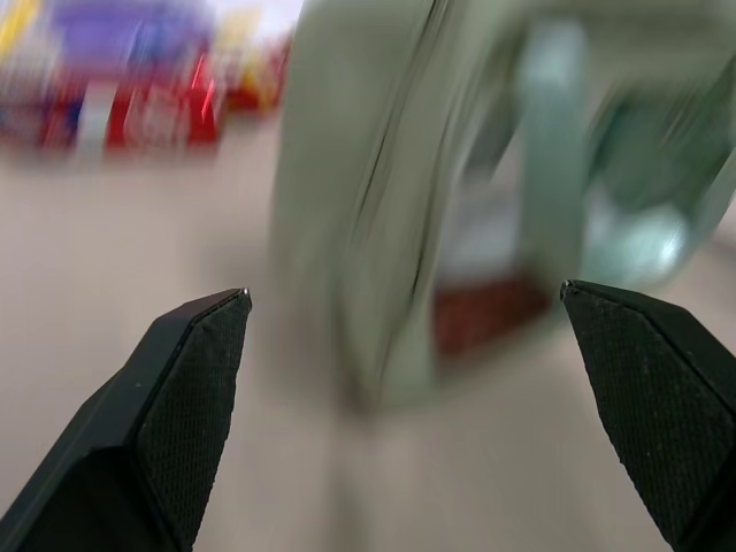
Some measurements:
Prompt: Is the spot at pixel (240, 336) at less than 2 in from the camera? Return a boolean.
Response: false

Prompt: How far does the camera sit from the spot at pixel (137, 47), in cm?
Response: 36.3 cm

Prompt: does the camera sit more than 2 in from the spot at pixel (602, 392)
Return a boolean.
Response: true

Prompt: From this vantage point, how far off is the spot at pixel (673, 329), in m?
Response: 0.071 m

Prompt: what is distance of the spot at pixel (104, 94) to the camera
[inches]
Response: 11.8 in

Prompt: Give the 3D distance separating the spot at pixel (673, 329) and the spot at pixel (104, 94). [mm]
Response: 346 mm

